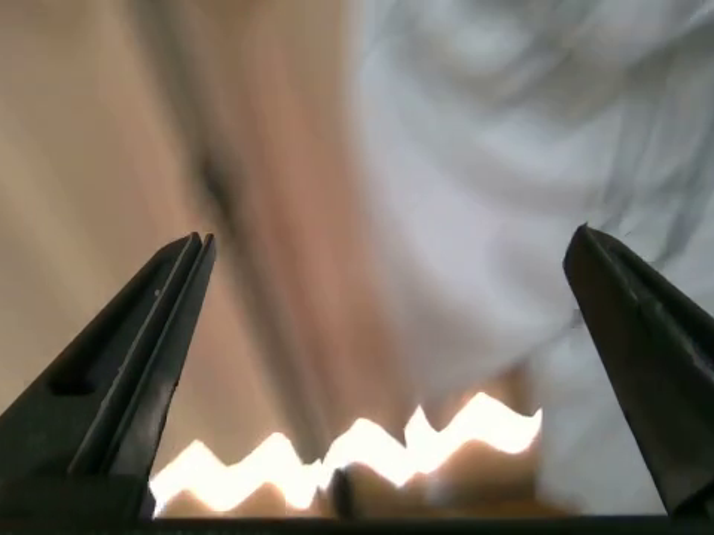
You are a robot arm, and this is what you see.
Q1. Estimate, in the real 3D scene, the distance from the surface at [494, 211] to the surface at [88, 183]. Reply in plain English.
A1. It comes to 48 centimeters.

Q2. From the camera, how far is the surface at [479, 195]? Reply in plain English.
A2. It's 48 centimeters away.

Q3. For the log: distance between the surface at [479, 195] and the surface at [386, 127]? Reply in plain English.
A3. About 12 centimeters apart.

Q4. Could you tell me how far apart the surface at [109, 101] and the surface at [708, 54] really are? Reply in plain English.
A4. It comes to 55 centimeters.

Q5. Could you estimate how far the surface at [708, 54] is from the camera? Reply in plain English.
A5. The surface at [708, 54] sits about 27 centimeters away.

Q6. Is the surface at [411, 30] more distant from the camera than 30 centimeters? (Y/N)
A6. Y.

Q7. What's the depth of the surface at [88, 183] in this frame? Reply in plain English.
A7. 59 centimeters from the camera.

